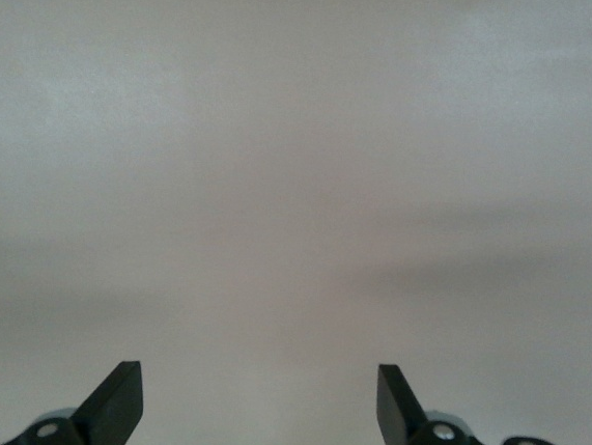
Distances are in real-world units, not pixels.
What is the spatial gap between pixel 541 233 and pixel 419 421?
54.4cm

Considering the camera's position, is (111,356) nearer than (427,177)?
No

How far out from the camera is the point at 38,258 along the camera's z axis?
0.554m

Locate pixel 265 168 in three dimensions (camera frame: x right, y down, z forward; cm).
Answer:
(-4.0, -7.2, 53.5)

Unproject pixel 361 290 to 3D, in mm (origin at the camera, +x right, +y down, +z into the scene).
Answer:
(93, 97, 571)

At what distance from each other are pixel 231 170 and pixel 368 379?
1.200 ft

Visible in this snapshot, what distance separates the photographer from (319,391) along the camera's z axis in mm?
600

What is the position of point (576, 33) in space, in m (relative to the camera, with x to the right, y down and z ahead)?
(0.355, -0.238, 0.510)

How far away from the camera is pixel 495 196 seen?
1.798 feet

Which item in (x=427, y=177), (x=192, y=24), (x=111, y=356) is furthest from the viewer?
(x=111, y=356)

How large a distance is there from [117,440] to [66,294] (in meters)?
0.515

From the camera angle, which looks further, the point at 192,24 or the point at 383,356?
the point at 383,356

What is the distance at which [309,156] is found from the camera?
533 millimetres

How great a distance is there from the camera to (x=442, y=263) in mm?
565

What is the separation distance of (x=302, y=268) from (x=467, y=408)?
0.339 meters

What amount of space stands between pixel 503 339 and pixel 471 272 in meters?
0.119

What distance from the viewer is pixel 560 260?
1.860 ft

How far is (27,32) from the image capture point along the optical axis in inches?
19.58

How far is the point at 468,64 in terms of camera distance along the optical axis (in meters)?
0.515

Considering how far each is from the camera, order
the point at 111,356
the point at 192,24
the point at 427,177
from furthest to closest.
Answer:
the point at 111,356 > the point at 427,177 > the point at 192,24

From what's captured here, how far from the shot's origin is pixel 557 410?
612mm

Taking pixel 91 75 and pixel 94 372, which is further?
pixel 94 372

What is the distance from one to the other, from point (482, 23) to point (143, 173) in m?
0.476
